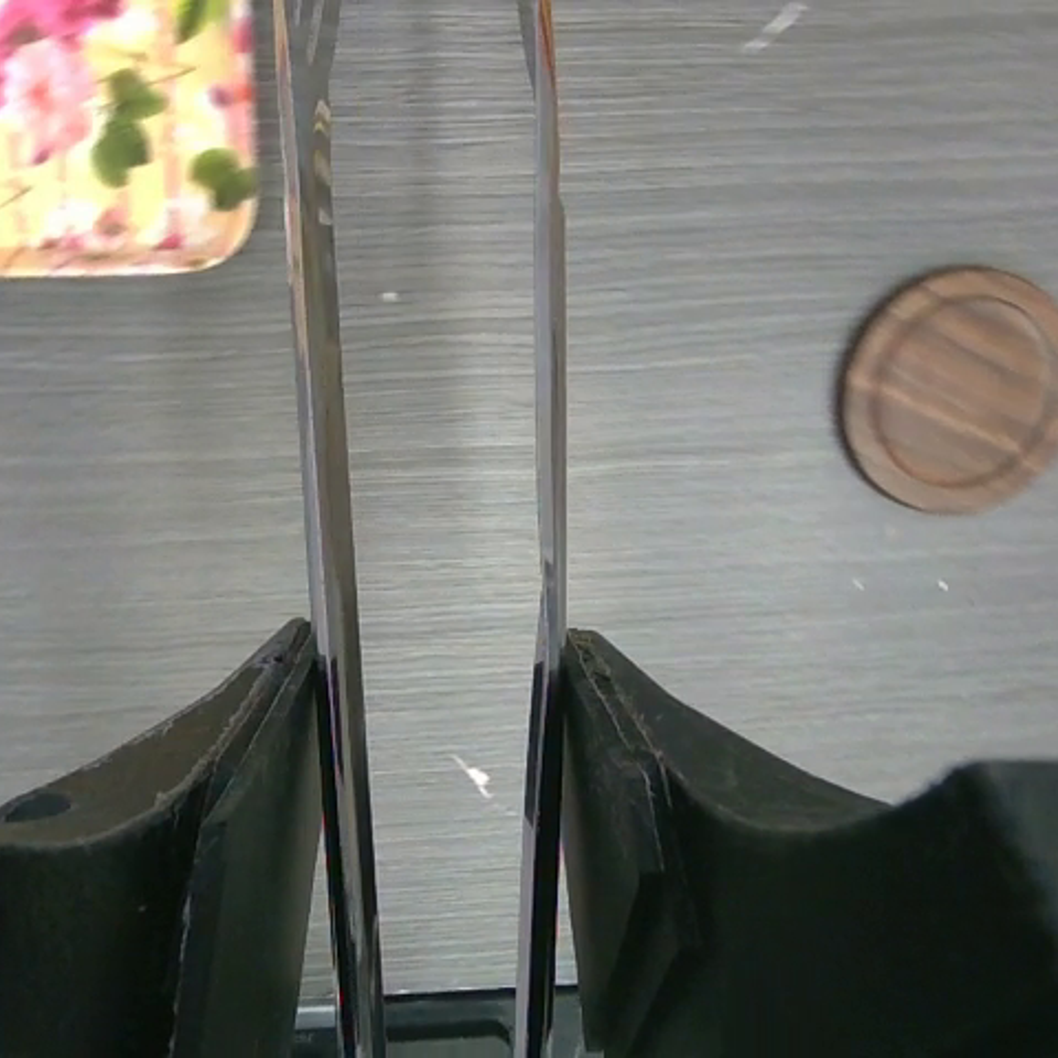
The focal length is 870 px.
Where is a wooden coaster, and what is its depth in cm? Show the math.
Position in the image: (959, 397)
Edge pixels: (962, 270), (962, 512)
Apparent size = 512 − 270 = 242 px
True size ≈ 8.9 cm
Depth = focal length × true size ÷ apparent size = 870 × 8.9 ÷ 242 = 32.0 cm
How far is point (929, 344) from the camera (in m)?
0.311
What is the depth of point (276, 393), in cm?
31.0
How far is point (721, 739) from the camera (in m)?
0.091
